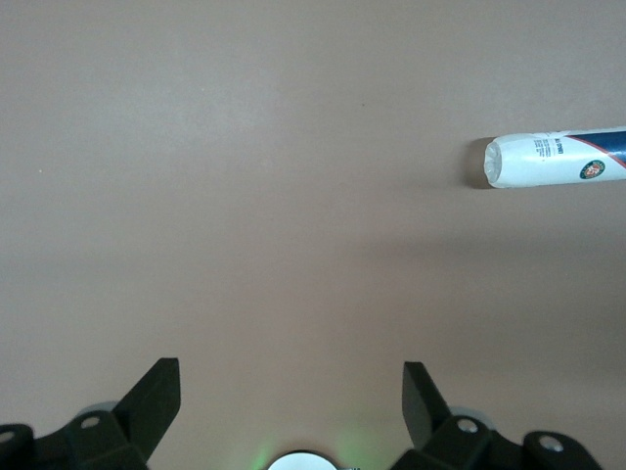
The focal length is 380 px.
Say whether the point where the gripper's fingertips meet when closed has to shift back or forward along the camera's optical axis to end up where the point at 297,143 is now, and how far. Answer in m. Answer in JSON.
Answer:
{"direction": "forward", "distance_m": 0.400}

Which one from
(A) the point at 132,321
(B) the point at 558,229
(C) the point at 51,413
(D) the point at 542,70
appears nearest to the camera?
(D) the point at 542,70

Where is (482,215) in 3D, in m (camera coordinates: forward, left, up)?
(0.585, -0.258, 0.036)

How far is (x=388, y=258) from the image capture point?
605mm

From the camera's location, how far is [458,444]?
0.098 metres

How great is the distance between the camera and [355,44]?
0.528 meters

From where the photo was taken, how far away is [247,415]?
68.6 centimetres

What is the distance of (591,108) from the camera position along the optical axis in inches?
21.38

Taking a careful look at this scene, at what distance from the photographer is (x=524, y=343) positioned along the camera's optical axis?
0.637m

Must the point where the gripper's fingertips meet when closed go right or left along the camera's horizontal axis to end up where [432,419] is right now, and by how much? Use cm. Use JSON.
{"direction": "right", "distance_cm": 4.6}

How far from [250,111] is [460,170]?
1.063 feet

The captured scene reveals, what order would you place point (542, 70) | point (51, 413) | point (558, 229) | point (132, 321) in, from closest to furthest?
point (542, 70)
point (558, 229)
point (132, 321)
point (51, 413)

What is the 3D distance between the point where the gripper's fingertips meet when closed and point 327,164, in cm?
44.3

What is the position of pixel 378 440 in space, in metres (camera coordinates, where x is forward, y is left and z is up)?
(0.692, -0.114, -0.369)

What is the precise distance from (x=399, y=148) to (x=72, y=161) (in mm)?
499

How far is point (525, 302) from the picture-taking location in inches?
24.34

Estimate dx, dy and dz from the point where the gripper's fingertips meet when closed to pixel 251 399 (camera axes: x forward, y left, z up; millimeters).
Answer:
(512, 105, -224)

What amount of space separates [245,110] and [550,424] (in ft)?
2.453

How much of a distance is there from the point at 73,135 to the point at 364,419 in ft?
2.205

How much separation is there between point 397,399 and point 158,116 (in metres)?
0.609

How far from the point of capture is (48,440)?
104 mm

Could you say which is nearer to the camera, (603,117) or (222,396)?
(603,117)

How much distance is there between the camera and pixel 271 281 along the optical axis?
2.034ft

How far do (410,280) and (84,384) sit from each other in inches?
23.88

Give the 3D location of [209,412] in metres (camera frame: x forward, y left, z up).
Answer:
(0.687, 0.194, -0.316)

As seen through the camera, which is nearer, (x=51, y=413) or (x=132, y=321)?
(x=132, y=321)

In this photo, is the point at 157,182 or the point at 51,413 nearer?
the point at 157,182
